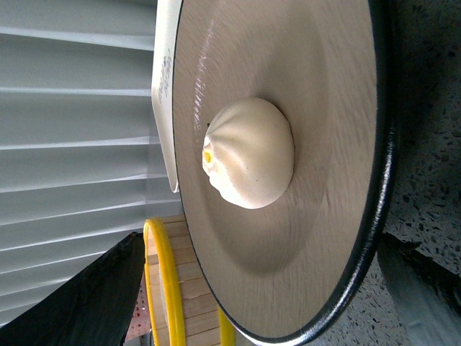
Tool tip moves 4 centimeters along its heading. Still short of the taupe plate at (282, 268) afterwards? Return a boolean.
False
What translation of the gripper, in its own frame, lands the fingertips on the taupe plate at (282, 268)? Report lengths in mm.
16 millimeters right, then 34 millimeters down, then 18 millimeters forward.
